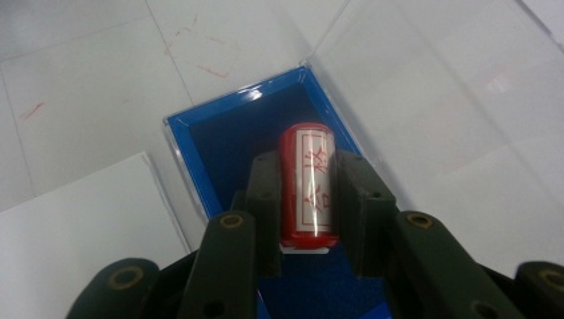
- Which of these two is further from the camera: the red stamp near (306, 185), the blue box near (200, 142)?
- The blue box.
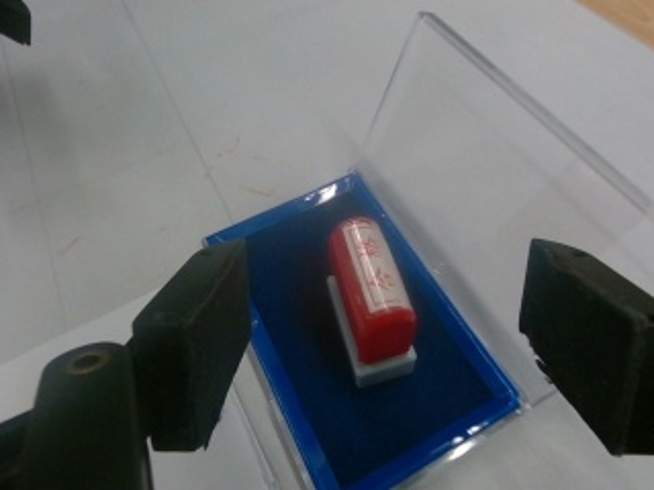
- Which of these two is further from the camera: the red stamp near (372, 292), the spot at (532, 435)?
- The spot at (532, 435).
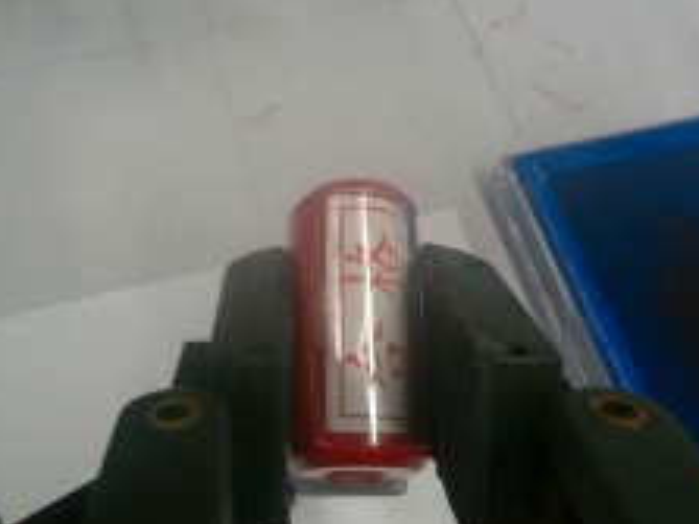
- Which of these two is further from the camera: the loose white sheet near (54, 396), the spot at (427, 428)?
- The loose white sheet near (54, 396).
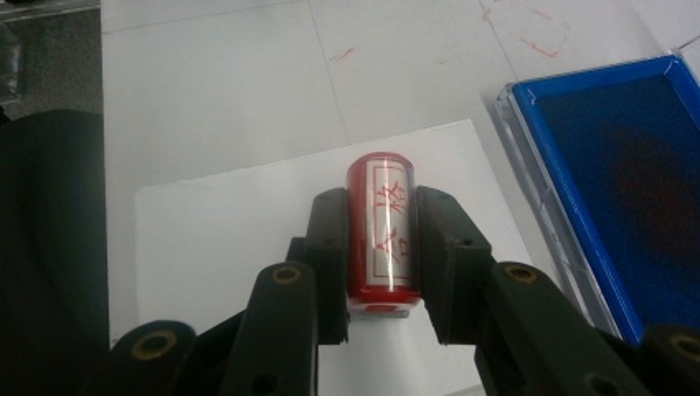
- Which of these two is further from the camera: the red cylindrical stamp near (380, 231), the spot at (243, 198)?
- The spot at (243, 198).
